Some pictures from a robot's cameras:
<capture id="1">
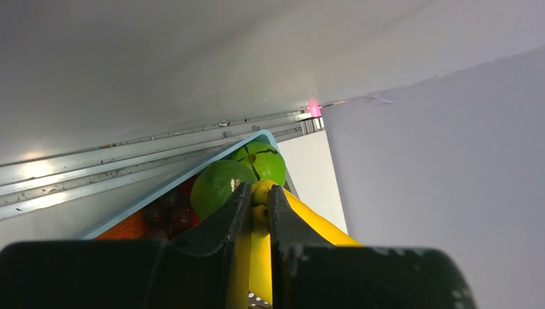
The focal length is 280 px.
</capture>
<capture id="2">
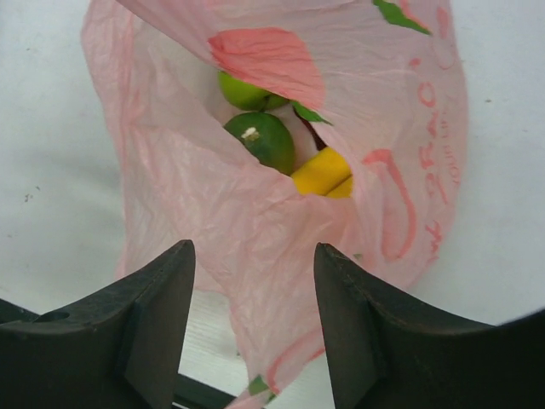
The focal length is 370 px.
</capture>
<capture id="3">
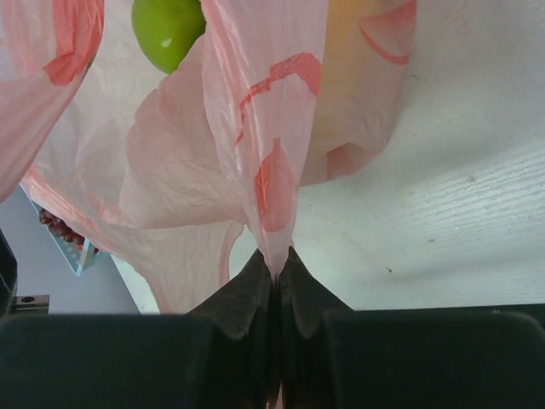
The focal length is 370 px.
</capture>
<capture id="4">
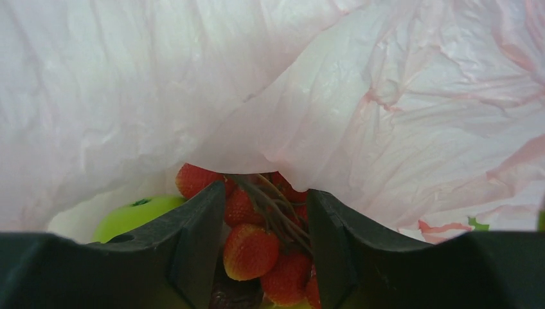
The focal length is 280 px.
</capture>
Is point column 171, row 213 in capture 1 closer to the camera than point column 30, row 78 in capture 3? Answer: no
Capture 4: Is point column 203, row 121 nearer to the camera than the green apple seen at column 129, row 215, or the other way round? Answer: the green apple seen at column 129, row 215
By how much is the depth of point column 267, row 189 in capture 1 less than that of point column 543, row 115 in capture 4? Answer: 9.4 cm
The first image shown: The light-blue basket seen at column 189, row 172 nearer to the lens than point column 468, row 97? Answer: yes
